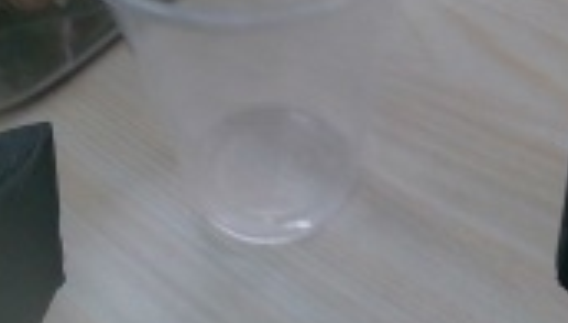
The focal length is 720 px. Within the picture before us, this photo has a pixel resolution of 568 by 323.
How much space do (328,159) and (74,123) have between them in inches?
3.47

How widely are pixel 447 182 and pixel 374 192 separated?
0.02m

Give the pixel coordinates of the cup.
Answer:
(265, 8)

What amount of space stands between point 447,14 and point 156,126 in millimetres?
106

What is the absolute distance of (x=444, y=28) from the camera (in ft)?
0.80

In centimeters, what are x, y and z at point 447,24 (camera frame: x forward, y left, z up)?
(24.5, -5.5, 4.7)

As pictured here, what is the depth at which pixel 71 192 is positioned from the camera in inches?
8.43

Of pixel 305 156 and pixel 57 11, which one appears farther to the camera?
pixel 57 11

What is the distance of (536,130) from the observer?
0.726 ft

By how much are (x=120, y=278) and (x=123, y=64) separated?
0.260 ft

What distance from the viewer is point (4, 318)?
8.1 cm

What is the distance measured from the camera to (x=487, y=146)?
0.22 metres

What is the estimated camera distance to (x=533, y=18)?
245 mm

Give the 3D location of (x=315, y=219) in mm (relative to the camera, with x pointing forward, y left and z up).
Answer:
(206, -9, -16)

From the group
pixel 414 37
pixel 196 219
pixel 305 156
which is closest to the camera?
pixel 305 156

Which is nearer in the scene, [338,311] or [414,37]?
[338,311]

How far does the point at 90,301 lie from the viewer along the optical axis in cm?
19.4

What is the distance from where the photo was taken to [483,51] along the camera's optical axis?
0.782 feet
